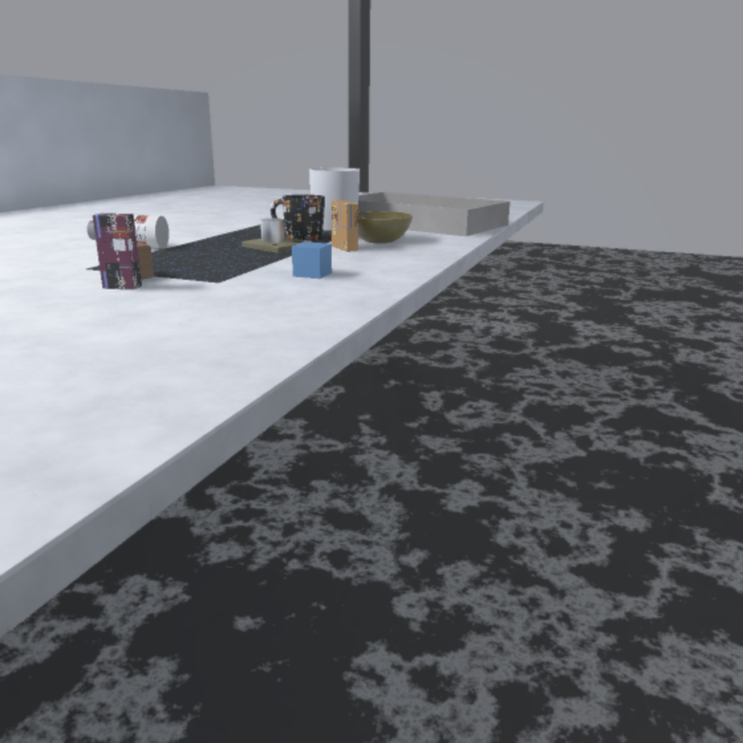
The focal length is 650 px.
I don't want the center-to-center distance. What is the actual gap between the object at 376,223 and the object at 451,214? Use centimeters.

8.0 cm

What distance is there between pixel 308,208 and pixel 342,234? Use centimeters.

9.5 cm

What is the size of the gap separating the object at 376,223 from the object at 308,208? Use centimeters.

3.8 cm

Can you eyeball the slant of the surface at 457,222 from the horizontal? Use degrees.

90°

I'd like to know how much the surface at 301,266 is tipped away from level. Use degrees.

90°

